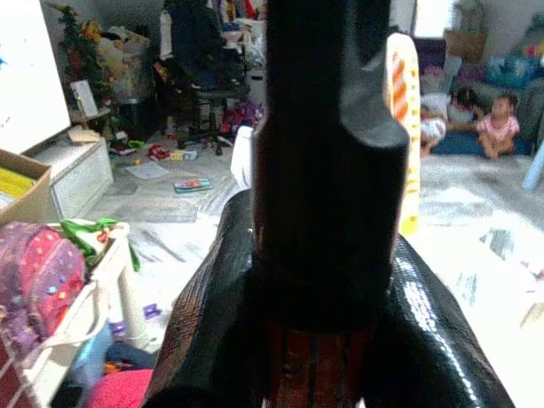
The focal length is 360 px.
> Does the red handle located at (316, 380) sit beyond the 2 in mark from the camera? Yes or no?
Yes.
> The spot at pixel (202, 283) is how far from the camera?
Somewhere near 2.5 in.
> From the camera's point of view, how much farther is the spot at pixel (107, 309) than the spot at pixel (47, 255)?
by 6.7 in
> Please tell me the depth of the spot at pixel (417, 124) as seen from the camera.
Close to 32.9 in.
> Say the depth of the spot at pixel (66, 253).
Approximately 29.2 in.
